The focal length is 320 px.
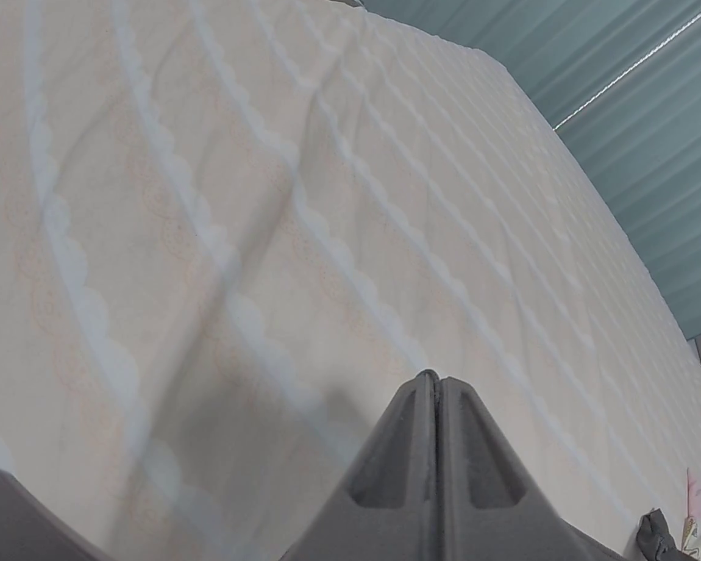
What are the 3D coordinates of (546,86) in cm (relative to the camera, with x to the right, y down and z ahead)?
(82.3, -83.6, 102.1)

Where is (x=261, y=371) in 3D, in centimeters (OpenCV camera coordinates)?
(-4.8, 4.8, 17.1)

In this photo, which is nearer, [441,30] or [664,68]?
[664,68]

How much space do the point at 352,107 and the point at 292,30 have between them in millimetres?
129

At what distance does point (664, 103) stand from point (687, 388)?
1.094 meters

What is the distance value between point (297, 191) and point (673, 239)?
160.8 centimetres

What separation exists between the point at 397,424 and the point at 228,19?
370mm

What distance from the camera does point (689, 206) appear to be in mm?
816

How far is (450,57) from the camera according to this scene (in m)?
0.565

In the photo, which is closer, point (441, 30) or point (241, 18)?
point (241, 18)

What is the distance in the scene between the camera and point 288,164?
219 millimetres

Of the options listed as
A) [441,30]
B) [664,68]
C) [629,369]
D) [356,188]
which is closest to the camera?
[356,188]

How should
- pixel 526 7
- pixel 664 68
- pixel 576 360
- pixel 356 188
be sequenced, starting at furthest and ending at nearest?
pixel 526 7
pixel 664 68
pixel 576 360
pixel 356 188

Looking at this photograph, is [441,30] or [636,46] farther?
[441,30]

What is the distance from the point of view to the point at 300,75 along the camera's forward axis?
0.921ft

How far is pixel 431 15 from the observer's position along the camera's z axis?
3.992 ft

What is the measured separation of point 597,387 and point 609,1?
1.471 metres

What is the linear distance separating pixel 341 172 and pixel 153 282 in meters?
0.164

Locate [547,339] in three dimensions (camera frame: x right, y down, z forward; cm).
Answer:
(21.3, 7.4, 30.9)

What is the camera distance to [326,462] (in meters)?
0.167

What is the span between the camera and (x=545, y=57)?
0.963 meters

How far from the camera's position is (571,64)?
0.904 m

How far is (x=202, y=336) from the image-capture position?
16.1 cm
